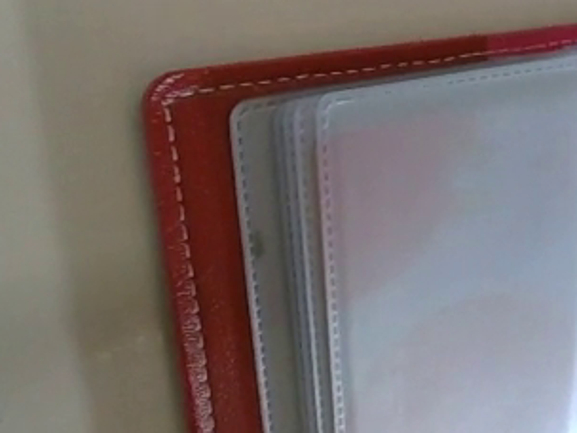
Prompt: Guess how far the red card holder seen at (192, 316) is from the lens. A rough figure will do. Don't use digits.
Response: Eleven centimetres

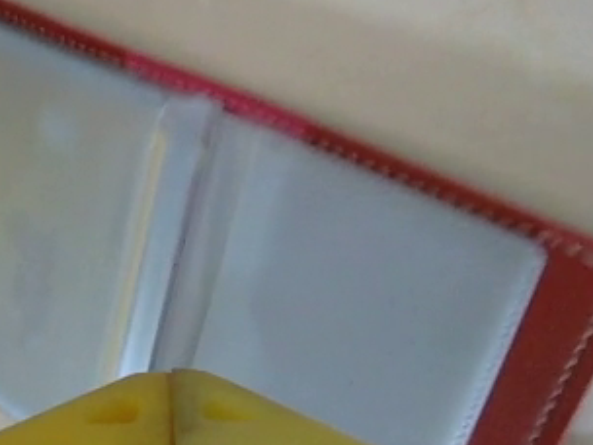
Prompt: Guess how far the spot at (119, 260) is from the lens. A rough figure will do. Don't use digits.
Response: Sixteen centimetres

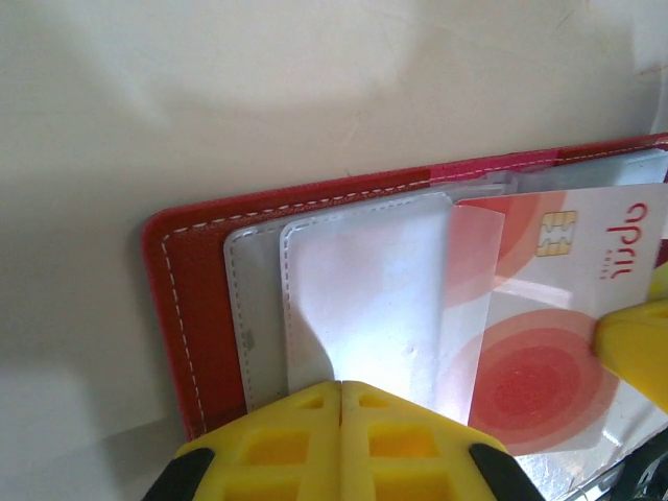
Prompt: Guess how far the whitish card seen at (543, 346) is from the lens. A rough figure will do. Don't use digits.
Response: Eleven centimetres

